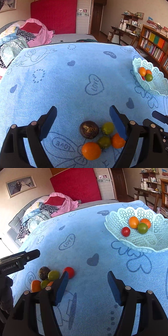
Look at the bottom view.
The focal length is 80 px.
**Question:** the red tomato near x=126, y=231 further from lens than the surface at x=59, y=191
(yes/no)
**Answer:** No.

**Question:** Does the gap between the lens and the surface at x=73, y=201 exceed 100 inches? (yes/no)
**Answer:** No.

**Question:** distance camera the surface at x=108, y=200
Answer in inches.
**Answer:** 65.9 inches.

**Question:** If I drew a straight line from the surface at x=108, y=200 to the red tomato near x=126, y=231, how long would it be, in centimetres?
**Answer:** 201.3 centimetres.

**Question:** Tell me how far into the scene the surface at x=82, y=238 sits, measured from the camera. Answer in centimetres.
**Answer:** 26.4 centimetres.

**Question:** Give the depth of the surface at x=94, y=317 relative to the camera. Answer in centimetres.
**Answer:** 11.0 centimetres.

